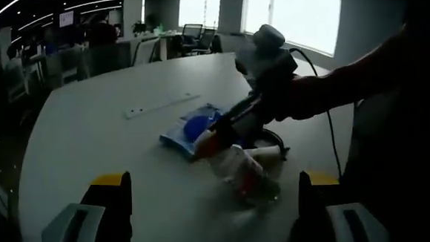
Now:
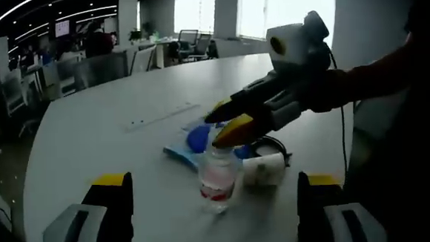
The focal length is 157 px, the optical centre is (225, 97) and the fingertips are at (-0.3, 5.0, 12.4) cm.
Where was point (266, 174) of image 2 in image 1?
[262, 165]
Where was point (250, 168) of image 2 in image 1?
[246, 158]
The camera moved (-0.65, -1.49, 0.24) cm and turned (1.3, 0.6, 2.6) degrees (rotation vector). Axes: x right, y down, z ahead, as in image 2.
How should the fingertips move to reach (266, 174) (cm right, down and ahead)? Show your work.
Same point in image 1: (262, 165)
Lens distortion: too large to triangulate
Depth by eye ≈ 29.3 cm
Right of the camera ≈ 8.7 cm
Down from the camera ≈ 16.2 cm
From the fingertips = (right, down, depth) − fingertips = (8.7, 16.2, 29.3) − (-0.3, 5.0, 12.4) = (9.0, 11.2, 16.9) cm
Between the fingers? no
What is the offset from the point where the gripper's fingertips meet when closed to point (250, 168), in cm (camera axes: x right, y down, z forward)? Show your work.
Same point in image 1: (246, 158)
Lens distortion: small
With the camera's turn undone = (246, 158) rotated by (-1.3, -0.6, -2.6) degrees = (247, 161)
Shift in y = 161 − 168 = -7 px, too small to triangulate
Depth by eye ≈ 30.0 cm
Right of the camera ≈ 5.3 cm
Down from the camera ≈ 14.6 cm
From the fingertips = (right, down, depth) − fingertips = (5.3, 14.6, 30.0) − (-0.3, 5.0, 12.4) = (5.6, 9.6, 17.6) cm
Between the fingers? no
